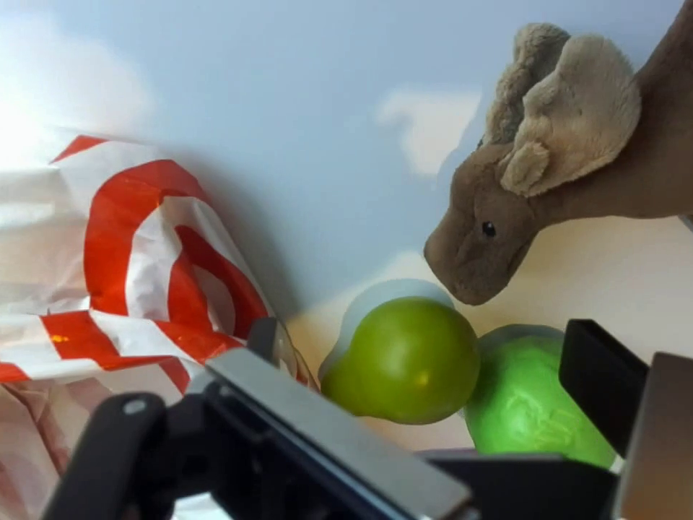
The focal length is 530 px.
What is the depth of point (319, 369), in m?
0.30
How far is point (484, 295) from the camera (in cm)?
22.7
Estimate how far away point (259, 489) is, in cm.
10.1
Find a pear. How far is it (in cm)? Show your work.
Position in the image: (402, 378)
Opposite edges: (377, 417), (448, 307)
Span in the image = √((448 - 377)² + (417 - 307)²) = 131 px
True span ≈ 6.5 cm
Depth = focal length · true span / span in the image = 530 · 6.5 / 131 = 26.3 cm
